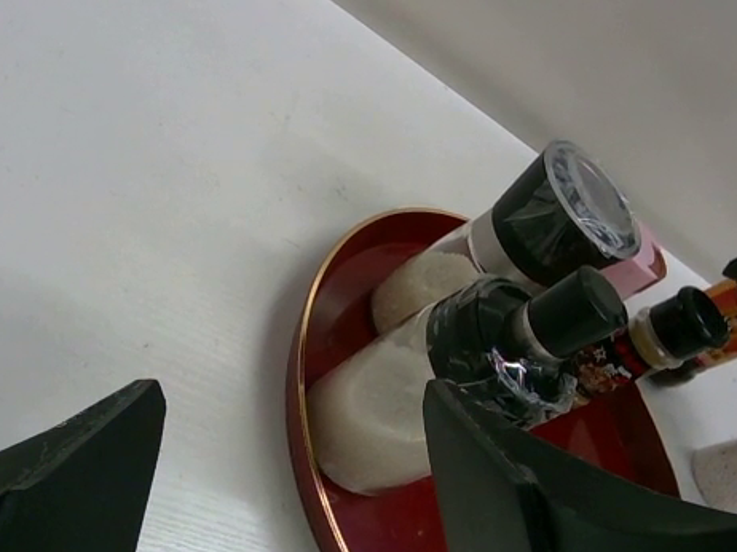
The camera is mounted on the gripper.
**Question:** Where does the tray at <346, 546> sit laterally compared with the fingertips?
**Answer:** right 2.1cm

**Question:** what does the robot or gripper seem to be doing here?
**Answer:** it seems to be reaching in to grab or place one of the containers.

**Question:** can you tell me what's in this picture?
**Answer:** a gripper's dark fingers are over a white surface next to a red, gold-rimmed tray holding dark-capped shakers of pale grains and a small bottle with a black cap.

